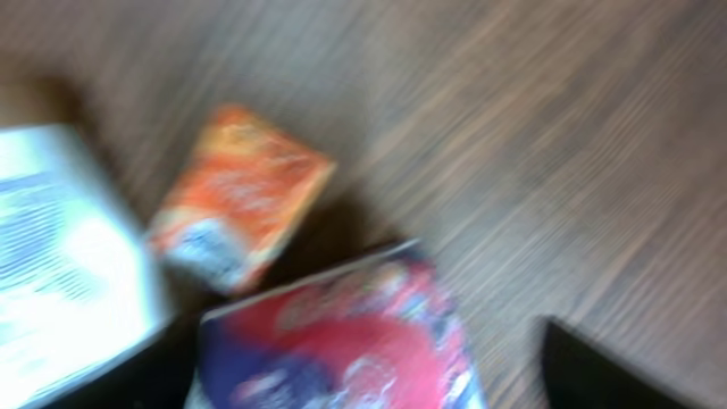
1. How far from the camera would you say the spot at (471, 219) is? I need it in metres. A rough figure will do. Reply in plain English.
The spot at (471, 219) is at a depth of 0.21 m.
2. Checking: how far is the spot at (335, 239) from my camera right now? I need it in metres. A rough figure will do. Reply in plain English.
From the viewpoint of this photo, the spot at (335, 239) is 0.21 m away.
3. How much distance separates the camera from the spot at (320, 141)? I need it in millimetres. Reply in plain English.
In camera coordinates, the spot at (320, 141) has a depth of 195 mm.
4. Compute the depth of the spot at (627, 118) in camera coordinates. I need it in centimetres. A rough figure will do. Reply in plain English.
The z-distance from the camera to the spot at (627, 118) is 21 cm.
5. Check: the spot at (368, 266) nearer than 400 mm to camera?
yes
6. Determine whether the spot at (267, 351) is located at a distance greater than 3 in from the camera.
yes
